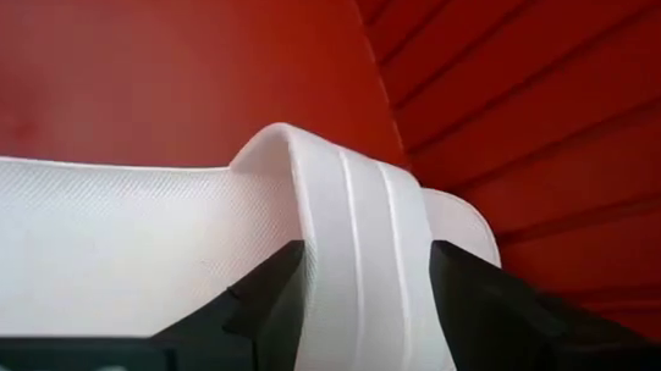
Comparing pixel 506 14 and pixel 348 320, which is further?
pixel 506 14

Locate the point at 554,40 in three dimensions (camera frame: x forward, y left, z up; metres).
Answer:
(0.160, -0.091, 0.059)

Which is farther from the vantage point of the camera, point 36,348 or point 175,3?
point 175,3

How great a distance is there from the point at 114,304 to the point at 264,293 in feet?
0.301

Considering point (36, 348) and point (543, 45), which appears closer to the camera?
point (36, 348)

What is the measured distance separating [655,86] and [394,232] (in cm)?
10.1

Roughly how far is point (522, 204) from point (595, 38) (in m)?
0.071

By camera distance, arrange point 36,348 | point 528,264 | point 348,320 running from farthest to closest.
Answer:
1. point 528,264
2. point 348,320
3. point 36,348

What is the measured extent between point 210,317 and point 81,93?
0.148 m

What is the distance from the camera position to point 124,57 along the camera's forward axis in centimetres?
18.0

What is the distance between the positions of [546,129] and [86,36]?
0.206 m

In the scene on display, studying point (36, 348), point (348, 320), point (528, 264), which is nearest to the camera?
point (36, 348)

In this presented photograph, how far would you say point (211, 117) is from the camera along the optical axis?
189 mm

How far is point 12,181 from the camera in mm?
129

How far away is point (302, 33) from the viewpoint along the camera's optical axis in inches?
9.33

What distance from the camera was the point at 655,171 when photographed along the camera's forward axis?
5.26 inches

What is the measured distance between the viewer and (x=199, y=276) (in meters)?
0.151

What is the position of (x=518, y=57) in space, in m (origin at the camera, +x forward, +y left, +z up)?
(0.173, -0.083, 0.056)

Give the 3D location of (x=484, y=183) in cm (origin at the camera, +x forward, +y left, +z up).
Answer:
(19.2, -7.5, 0.1)

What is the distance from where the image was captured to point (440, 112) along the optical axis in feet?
0.698

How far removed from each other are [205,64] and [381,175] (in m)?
0.111

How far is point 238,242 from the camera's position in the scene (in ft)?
0.523

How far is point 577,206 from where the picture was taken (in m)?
0.156
